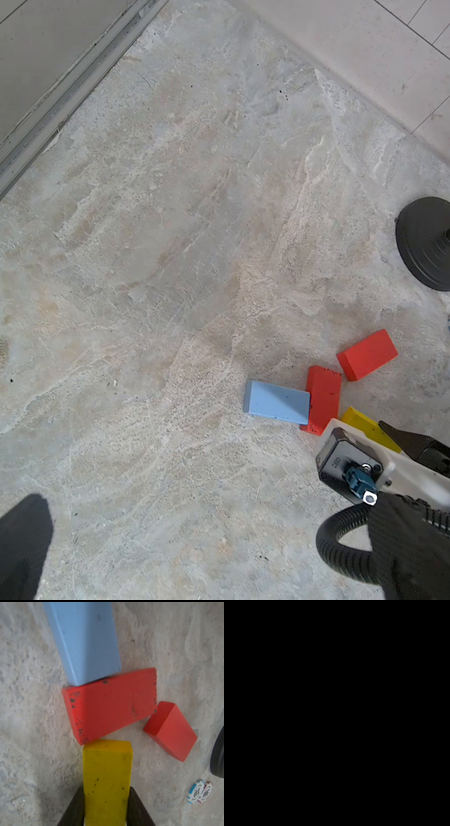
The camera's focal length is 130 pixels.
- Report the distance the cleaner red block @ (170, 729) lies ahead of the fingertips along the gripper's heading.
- It's 0.028 meters.
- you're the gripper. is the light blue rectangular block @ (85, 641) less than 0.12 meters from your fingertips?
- Yep.
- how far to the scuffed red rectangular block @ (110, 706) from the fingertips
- roughly 0.062 meters
